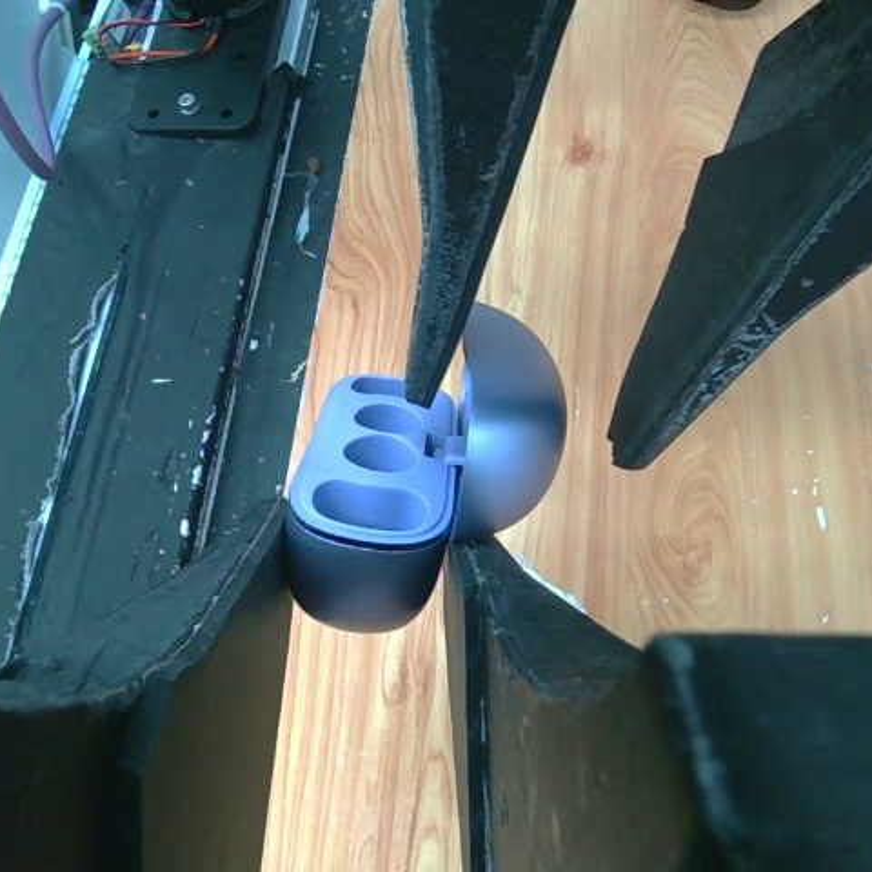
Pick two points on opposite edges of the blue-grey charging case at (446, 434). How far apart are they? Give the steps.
Real size ~ 5.8 cm
Opposite edges: (288, 579), (544, 347)
Apparent size = sqrt((544 - 288)**2 + (579 - 347)**2) = 345 px
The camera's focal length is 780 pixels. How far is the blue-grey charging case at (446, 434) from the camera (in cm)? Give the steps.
Depth = focal length * real size / apparent size = 780 * 5.8 / 345 = 13.1 cm
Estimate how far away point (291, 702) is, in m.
0.294
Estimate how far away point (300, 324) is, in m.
0.364
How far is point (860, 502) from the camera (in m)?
0.295
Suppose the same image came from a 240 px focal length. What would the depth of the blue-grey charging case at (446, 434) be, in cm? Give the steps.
Depth = focal length * real size / apparent size = 240 * 5.8 / 345 = 4.0 cm
